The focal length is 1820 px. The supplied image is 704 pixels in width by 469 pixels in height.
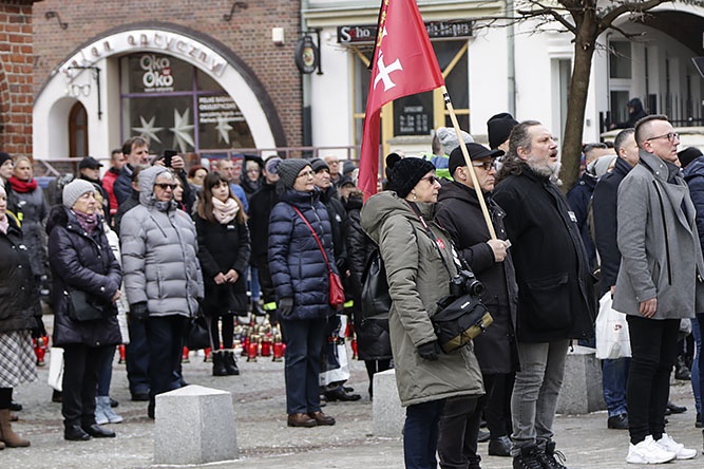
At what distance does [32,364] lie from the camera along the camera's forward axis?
1377 centimetres

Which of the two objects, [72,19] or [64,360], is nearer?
[64,360]

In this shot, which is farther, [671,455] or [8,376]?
[8,376]

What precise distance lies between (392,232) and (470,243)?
2.95ft

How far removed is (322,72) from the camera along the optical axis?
1443 inches

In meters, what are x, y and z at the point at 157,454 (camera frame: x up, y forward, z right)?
(-1.54, 12.71, -1.35)

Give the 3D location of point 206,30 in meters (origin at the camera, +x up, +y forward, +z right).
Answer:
(4.18, 37.29, -2.98)

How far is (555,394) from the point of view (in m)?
10.8

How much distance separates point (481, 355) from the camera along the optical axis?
403 inches

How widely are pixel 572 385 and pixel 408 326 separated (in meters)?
5.30

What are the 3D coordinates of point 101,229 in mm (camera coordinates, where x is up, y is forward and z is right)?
(38, 14502, -1988)

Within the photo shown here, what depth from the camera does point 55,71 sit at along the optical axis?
37775 millimetres

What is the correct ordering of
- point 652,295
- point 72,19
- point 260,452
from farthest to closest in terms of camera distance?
1. point 72,19
2. point 260,452
3. point 652,295

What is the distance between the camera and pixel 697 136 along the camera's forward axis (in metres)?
32.1

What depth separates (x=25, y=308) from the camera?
13.9 m

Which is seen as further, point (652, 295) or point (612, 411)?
point (612, 411)

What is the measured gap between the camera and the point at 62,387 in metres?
14.5

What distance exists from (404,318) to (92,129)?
29.3 m

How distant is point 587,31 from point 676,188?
5447mm

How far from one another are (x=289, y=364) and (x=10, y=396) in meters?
2.17

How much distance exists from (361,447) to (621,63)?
76.6 feet

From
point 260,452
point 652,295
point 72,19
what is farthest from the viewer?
point 72,19

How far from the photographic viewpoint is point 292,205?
14.5m
